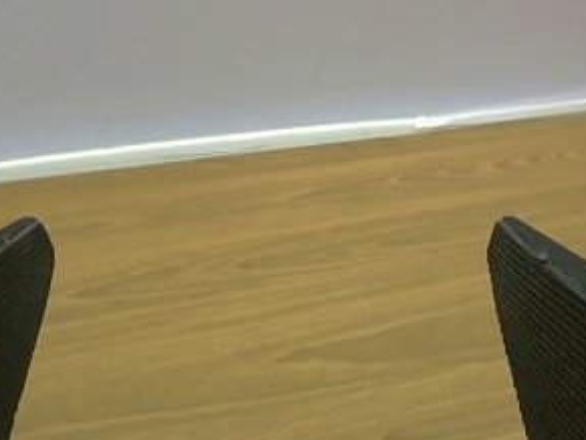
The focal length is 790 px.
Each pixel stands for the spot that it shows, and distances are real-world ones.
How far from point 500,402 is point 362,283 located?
13.1 centimetres

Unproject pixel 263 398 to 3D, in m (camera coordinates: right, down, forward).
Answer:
(-0.018, 0.112, 0.513)

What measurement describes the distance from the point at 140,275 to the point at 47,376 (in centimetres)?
10.3

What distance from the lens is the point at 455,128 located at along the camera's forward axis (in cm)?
75.9

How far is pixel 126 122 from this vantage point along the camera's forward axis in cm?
70.0

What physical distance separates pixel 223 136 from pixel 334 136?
0.341 ft

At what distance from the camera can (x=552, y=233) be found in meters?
0.65

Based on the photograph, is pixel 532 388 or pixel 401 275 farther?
pixel 401 275

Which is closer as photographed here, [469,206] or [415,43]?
[469,206]

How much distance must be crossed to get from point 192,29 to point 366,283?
0.26 meters

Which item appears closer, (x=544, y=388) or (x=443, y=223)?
(x=544, y=388)

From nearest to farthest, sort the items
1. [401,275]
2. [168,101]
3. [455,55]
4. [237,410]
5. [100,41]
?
[237,410]
[401,275]
[100,41]
[168,101]
[455,55]

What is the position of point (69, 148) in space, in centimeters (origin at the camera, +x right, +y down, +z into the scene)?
(-19.8, -6.4, 70.1)

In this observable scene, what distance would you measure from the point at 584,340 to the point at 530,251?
0.03 m

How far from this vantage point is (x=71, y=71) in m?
0.66

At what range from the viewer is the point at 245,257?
60.9 centimetres

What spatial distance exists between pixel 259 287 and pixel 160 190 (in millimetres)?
139

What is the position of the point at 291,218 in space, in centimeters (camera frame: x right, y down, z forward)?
(-0.1, -0.2, 64.7)

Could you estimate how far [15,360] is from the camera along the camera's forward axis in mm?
136

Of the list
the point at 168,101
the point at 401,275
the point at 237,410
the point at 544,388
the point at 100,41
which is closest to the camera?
the point at 544,388

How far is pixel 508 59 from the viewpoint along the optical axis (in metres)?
0.77

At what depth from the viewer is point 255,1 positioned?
65.8 centimetres

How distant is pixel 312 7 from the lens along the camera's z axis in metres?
0.68
